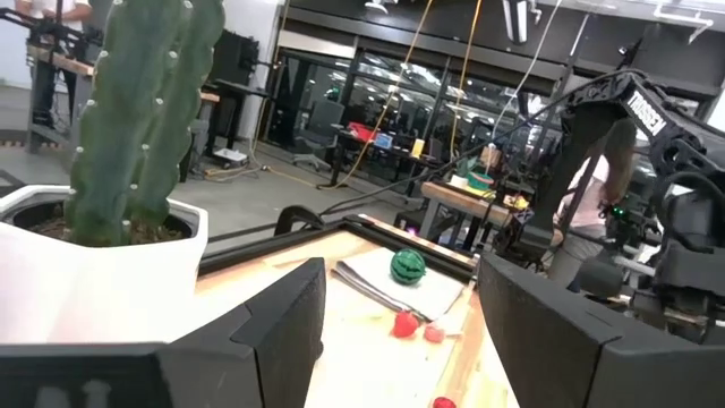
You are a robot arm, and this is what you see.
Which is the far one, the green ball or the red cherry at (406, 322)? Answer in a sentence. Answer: Seen from the camera, of the green ball and the red cherry at (406, 322) the further one is the green ball.
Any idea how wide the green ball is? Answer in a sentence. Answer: From the image, the width of the green ball is estimated at 2.3 inches.
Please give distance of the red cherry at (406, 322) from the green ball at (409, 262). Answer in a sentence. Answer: The 3D distance between the red cherry at (406, 322) and the green ball at (409, 262) comes to 5.7 inches.
